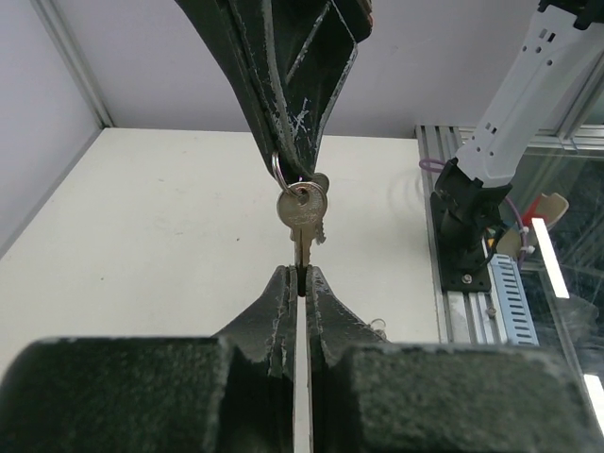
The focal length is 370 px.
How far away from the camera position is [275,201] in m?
0.668

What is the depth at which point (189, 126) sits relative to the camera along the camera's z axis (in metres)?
0.872

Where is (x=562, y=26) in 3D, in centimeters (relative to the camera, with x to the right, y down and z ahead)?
(24.4, -19.1, 34.5)

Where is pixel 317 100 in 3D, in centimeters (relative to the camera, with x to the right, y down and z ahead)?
(0.6, -5.4, 15.5)

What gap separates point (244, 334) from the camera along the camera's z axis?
79 mm

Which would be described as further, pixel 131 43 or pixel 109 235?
pixel 131 43

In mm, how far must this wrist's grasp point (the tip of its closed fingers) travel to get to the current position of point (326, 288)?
34

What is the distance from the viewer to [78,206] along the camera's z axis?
0.685m

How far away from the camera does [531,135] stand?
1.395ft

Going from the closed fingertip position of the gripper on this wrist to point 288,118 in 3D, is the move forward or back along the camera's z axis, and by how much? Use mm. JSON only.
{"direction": "back", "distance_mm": 18}

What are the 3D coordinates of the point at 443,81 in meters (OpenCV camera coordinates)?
(0.276, -0.292, 0.721)

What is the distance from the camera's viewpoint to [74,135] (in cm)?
79.4

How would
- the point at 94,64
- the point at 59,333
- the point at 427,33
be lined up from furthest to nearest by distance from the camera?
the point at 94,64 → the point at 427,33 → the point at 59,333

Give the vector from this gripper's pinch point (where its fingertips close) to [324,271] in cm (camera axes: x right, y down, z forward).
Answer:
(3.3, 4.5, 41.7)

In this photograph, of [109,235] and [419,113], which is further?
[419,113]

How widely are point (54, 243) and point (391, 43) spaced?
0.697 m

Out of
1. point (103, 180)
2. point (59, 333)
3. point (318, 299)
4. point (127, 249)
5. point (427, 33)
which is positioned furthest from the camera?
point (103, 180)

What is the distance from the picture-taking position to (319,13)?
15.4cm

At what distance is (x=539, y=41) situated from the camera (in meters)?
0.365

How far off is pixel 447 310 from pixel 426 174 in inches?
11.17

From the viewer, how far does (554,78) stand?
37.0cm

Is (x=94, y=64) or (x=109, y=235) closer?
(x=109, y=235)

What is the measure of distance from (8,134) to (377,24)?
68.1 centimetres

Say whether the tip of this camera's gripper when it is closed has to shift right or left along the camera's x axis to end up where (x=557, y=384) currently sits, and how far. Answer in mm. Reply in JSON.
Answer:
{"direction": "right", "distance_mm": 21}

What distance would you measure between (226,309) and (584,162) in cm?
73.0

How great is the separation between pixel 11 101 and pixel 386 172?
686 mm

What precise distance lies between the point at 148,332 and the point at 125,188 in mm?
322
